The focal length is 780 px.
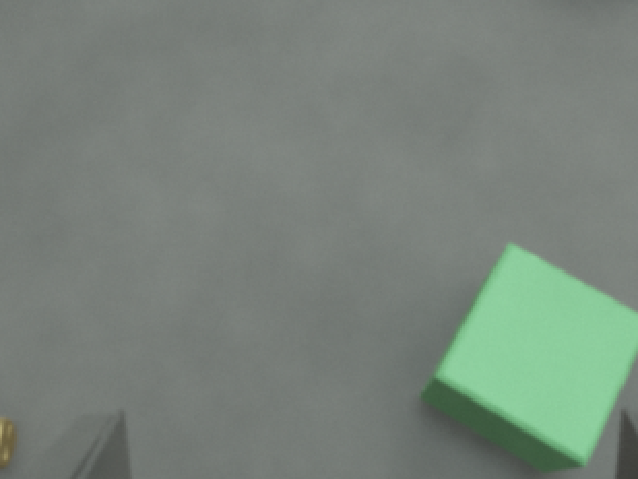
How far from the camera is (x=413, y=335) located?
269 mm

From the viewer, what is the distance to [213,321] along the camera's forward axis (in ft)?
0.892

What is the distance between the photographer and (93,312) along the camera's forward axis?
273mm

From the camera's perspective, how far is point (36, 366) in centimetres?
26.8

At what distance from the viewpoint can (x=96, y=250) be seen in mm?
281

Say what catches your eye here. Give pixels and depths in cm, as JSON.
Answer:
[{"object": "cube", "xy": [537, 362], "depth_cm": 21.8}]

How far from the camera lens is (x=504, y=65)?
0.994 ft
